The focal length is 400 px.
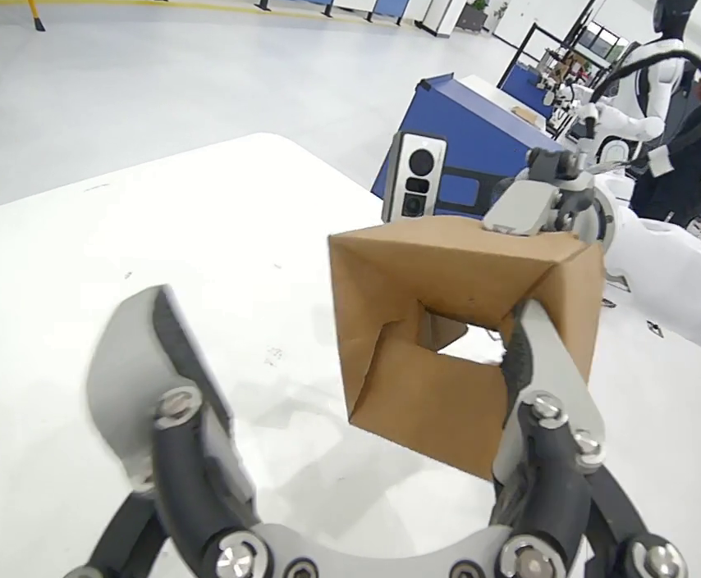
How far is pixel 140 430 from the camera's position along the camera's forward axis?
0.078 metres

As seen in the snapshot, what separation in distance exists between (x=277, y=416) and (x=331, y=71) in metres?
3.647

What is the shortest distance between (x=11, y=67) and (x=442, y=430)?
2.462m

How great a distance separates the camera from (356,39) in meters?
4.670

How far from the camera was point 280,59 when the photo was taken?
3154mm

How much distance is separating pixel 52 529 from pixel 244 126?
2.223 metres

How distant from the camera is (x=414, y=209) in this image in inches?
10.90

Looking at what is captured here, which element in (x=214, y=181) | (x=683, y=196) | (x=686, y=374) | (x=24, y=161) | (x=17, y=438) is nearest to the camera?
(x=17, y=438)

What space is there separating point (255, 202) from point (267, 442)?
13.76 inches

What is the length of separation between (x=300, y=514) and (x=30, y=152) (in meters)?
1.732

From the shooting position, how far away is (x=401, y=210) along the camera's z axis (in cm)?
27.7

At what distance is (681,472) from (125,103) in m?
3.052

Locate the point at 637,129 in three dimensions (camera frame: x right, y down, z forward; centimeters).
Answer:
(136.8, -76.9, 175.9)

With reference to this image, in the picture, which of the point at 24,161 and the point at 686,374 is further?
the point at 686,374

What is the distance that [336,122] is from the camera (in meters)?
2.701

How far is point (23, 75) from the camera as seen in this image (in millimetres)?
1768

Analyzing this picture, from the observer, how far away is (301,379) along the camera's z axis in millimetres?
392

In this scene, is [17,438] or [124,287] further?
[124,287]

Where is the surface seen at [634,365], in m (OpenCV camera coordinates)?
(1.579, 0.420, 2.017)

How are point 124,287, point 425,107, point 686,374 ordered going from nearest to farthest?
point 124,287, point 425,107, point 686,374

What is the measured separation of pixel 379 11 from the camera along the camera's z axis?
5.589 meters

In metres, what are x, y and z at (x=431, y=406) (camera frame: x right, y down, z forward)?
(0.037, 0.054, 0.177)
